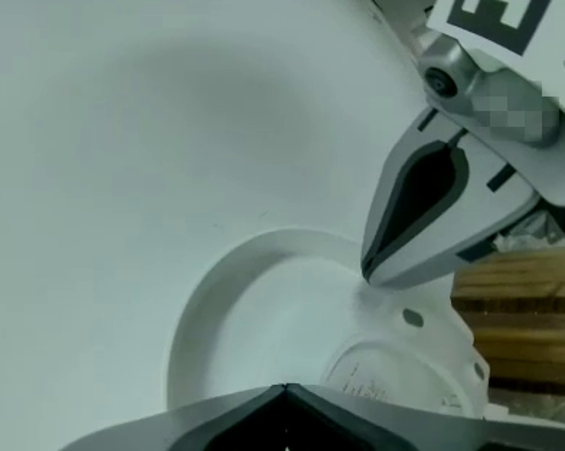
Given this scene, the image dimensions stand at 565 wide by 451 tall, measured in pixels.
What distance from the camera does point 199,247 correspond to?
8.79 inches

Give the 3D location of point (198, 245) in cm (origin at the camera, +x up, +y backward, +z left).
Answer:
(-1.9, -22.3, 8.9)

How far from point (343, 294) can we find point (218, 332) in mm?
159

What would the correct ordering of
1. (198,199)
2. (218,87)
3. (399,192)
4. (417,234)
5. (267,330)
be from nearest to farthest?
1. (417,234)
2. (399,192)
3. (267,330)
4. (198,199)
5. (218,87)

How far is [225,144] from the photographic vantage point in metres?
0.276

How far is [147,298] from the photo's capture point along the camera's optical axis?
178 mm

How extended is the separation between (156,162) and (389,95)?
0.870 m

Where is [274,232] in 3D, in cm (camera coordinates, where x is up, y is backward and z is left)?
(-0.6, -19.9, 0.7)

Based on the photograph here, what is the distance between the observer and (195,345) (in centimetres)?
14.0

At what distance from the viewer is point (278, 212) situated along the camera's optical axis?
0.975 feet

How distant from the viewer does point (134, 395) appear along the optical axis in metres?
0.132

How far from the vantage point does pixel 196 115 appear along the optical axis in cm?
26.1

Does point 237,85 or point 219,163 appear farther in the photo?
point 237,85

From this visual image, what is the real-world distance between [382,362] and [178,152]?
0.365 meters

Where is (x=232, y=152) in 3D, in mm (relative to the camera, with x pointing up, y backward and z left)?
(95, -279, 62)

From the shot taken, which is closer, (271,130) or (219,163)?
(219,163)

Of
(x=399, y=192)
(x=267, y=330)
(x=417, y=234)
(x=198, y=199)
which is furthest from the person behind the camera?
(x=198, y=199)

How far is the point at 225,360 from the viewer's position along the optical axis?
0.154m

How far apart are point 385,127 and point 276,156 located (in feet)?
1.564

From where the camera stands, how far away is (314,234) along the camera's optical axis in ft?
0.746

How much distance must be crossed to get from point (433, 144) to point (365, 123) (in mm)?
492

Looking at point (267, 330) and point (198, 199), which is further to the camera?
point (198, 199)

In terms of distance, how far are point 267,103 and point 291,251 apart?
0.249 meters
